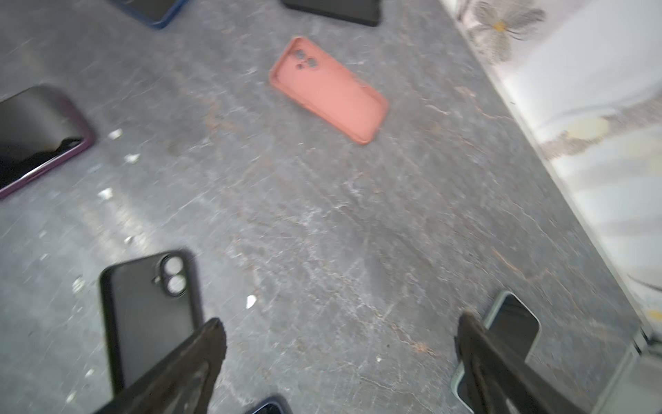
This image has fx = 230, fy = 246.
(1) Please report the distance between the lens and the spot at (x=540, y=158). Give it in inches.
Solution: 15.5 in
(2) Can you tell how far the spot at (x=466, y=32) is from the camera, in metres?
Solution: 0.425 m
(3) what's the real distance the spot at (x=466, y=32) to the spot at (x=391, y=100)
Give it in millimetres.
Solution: 232 mm
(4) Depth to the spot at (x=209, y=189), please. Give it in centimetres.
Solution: 26.2 cm
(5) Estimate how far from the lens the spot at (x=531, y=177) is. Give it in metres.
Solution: 0.382 m
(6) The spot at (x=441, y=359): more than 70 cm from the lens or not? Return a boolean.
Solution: false
